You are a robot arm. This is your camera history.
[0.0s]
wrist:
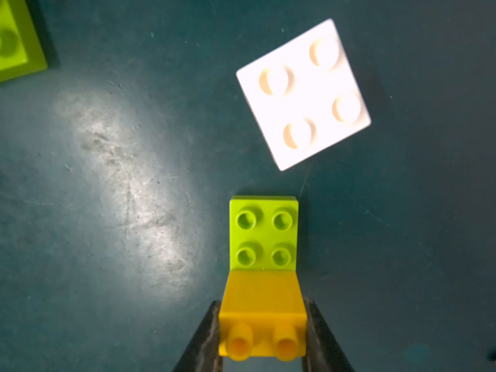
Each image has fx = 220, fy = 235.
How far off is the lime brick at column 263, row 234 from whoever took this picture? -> 104 mm or so.
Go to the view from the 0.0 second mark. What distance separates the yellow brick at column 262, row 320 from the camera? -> Close to 78 mm.
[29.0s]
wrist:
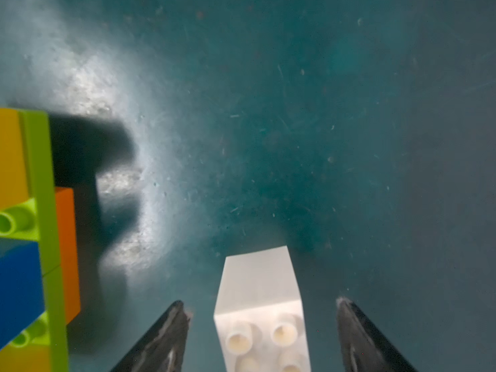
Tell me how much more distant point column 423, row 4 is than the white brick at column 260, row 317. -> Looks like 22 mm.
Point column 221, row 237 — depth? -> 119 mm from the camera.
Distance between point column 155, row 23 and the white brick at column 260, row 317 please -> The distance is about 121 mm.
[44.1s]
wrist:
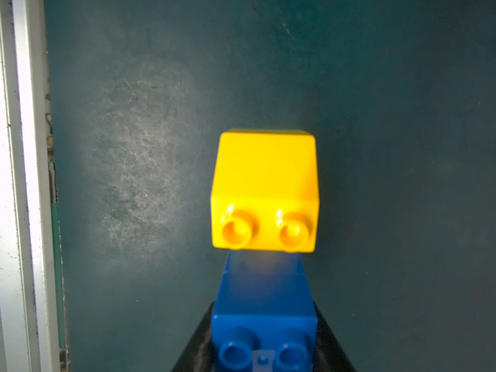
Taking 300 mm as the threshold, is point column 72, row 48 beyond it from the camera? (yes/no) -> No.
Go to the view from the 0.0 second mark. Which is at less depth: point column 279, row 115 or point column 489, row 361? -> Point column 279, row 115 is the nearer one.
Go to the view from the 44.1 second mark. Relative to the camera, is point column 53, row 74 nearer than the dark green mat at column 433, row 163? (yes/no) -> Yes.
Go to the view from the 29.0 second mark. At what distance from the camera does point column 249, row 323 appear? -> Somewhere near 80 mm.
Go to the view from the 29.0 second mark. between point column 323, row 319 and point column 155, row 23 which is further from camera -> It's point column 323, row 319.
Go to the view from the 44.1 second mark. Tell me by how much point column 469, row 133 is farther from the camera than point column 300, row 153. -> About 122 mm further away.
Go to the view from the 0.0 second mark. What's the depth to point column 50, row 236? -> 117 mm, roughly.
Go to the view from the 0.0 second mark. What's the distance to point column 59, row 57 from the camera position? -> About 106 mm.
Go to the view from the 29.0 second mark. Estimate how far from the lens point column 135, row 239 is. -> The depth is 118 mm.
